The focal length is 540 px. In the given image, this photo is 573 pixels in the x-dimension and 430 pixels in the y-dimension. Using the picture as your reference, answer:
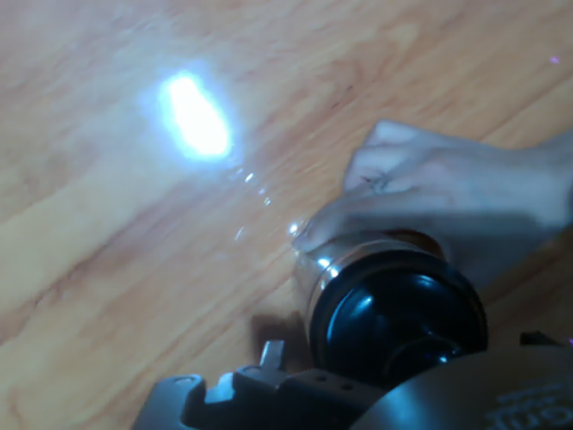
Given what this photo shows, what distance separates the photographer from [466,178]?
25.5cm

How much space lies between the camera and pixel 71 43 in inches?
11.24

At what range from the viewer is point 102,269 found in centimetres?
29.5

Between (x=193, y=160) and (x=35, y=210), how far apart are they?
0.087 m

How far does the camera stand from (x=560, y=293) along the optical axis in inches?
12.07

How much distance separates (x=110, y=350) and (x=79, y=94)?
0.137m

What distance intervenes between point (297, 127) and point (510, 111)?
0.391 ft

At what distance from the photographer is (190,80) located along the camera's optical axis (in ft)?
0.949

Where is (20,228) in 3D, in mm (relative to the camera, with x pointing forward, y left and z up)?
(292, 140, -7)

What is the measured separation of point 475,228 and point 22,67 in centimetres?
24.3

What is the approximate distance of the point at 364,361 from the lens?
0.181 meters

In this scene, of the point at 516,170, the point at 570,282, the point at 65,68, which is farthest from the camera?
the point at 570,282

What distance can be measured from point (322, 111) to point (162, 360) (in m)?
0.162

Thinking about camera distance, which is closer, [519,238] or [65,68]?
[519,238]

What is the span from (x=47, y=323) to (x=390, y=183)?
0.197m

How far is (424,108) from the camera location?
29.6cm

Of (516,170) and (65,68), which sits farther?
(65,68)

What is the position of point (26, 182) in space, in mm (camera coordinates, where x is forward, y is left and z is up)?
(290, 136, 17)

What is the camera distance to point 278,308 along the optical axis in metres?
0.302

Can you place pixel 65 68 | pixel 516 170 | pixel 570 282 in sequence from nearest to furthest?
pixel 516 170 → pixel 65 68 → pixel 570 282

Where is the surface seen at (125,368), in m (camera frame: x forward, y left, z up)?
(0.300, 0.088, -0.084)

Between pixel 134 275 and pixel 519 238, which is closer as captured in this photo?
pixel 519 238

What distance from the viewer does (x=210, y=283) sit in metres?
0.298
